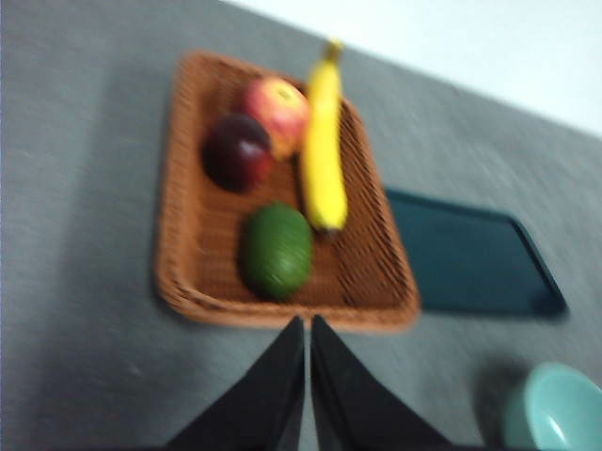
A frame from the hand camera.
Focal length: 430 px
Is the dark red-purple fruit seen at 236,151 to be moved right or left in the image to line up with the gripper, which stays still?
Right

Does the distance from the fingertips to the dark green avocado seen at 275,250, in a straight line, come to more than 27 cm?
No

As the frame is displayed, does the dark green avocado seen at 275,250 sit down or up from the dark red-purple fruit seen at 236,151?
Down

Moving forward 16 cm, would the gripper's fingertips go farther than the dark red-purple fruit seen at 236,151?
No

